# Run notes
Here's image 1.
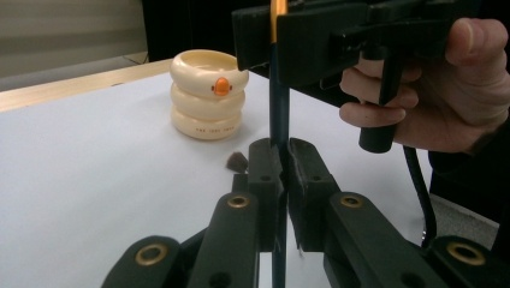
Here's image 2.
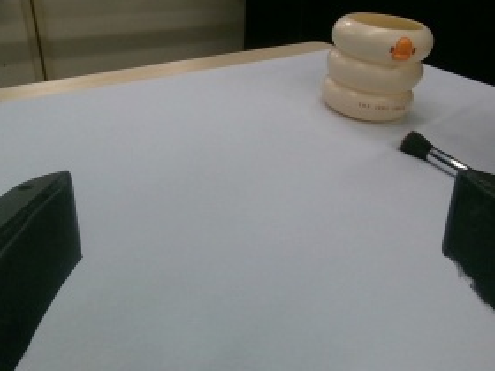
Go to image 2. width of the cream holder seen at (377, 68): 10 centimeters.
